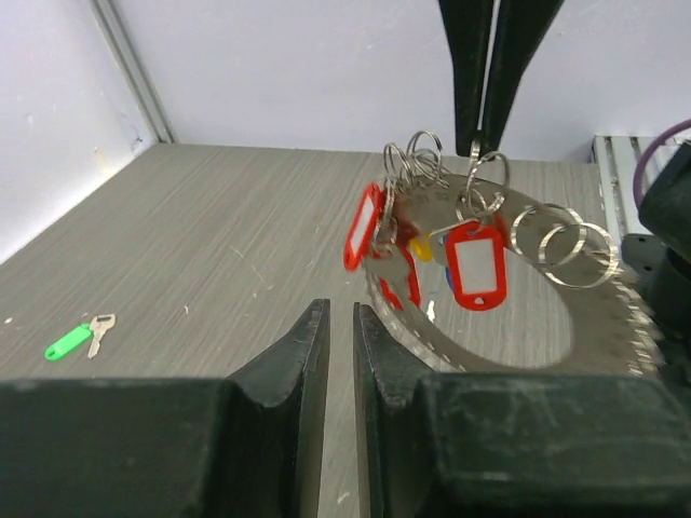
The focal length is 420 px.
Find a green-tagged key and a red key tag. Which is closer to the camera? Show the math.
Green-tagged key: at (80, 334), depth ≈ 42.8 cm
Red key tag: at (476, 258), depth ≈ 16.5 cm
Compare the depths: 16.5 < 42.8
Answer: red key tag
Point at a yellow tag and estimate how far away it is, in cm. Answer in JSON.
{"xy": [421, 248], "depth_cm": 18.0}
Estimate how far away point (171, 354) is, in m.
0.395
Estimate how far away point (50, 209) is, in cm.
62.0
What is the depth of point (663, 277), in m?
0.316
